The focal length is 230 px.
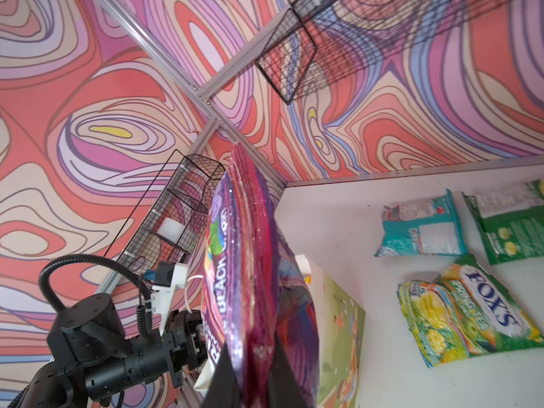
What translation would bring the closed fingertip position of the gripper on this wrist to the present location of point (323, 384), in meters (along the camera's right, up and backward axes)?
(0.078, -0.184, -0.233)

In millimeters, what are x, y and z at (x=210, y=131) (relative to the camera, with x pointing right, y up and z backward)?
(-216, 235, -775)

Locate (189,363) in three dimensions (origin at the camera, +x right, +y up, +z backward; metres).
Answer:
(-0.119, -0.212, -0.315)

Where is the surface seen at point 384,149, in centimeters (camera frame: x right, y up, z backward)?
(29.5, 13.7, -64.1)

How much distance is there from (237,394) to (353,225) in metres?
0.629

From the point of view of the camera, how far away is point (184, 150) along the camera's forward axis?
0.732 metres

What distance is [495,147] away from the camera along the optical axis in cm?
52.2

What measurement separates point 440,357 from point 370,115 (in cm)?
47.0

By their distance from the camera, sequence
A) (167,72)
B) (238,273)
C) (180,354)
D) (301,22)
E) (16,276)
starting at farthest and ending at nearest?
(167,72) → (16,276) → (301,22) → (180,354) → (238,273)

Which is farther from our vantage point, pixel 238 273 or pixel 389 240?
pixel 389 240

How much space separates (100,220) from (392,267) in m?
0.732

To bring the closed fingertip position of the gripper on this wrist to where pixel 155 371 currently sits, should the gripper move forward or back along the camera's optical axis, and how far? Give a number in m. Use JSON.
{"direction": "forward", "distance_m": 0.205}

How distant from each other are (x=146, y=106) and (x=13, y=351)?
65.0cm

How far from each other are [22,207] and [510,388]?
0.935 metres

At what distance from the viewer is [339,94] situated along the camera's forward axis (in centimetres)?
57.2

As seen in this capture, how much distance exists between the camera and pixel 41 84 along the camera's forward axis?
50.0 centimetres

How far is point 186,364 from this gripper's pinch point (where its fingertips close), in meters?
0.296

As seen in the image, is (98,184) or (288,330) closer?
(288,330)

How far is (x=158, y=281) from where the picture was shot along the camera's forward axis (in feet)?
1.041

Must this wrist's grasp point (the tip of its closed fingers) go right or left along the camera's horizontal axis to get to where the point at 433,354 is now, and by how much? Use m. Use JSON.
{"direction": "right", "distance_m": 0.263}

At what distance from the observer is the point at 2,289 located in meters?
0.448

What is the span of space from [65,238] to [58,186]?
0.403 feet

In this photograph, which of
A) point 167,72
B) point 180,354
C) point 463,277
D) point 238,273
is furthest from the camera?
point 167,72

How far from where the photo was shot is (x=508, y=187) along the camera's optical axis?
452 mm

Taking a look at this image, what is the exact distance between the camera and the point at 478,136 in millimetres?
518

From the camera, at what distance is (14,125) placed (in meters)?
0.464

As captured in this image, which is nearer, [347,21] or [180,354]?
[180,354]
